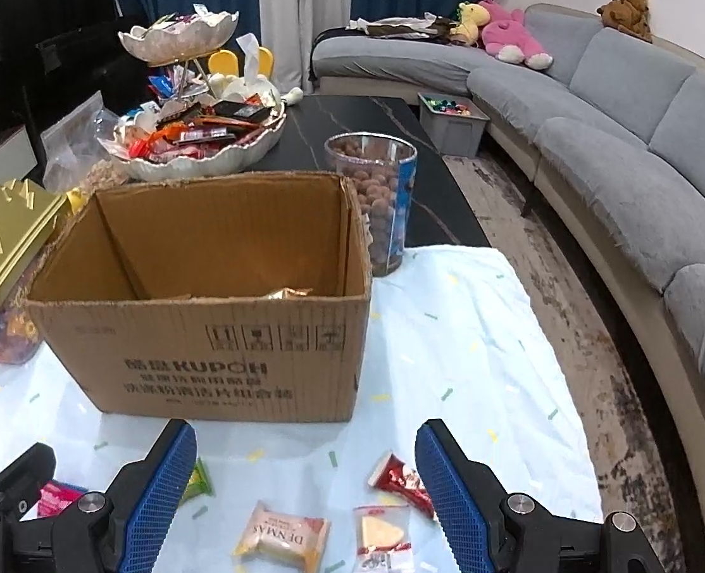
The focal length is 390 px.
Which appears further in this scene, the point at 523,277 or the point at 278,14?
the point at 278,14

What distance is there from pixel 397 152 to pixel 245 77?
50.5 cm

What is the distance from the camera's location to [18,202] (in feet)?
1.042

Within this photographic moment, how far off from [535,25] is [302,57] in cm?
151.8

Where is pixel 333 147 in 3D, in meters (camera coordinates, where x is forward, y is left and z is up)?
(0.408, 0.018, 0.151)

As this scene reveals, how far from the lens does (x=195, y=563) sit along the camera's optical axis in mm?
213

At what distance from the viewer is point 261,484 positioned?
0.267m

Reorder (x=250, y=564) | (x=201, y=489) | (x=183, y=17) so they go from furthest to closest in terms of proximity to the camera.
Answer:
(x=183, y=17)
(x=201, y=489)
(x=250, y=564)

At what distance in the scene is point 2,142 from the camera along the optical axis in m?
1.010

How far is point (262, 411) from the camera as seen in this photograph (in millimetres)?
290

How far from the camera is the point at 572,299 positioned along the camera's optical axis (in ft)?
3.428

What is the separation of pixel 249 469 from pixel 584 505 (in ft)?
0.957

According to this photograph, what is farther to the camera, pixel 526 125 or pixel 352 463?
pixel 526 125

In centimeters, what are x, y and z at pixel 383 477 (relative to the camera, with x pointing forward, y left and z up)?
(26.9, -2.6, -14.2)

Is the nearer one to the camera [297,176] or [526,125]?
[297,176]

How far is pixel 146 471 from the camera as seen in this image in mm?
79

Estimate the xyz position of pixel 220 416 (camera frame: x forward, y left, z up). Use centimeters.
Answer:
(29.2, 10.6, -10.5)

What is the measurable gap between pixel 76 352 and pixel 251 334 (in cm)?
13.7

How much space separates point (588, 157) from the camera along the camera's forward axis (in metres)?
0.877

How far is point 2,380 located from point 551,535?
0.491m

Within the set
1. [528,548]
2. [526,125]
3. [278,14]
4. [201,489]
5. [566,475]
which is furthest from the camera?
[278,14]

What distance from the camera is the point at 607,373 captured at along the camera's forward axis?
852 mm

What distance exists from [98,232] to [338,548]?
336mm
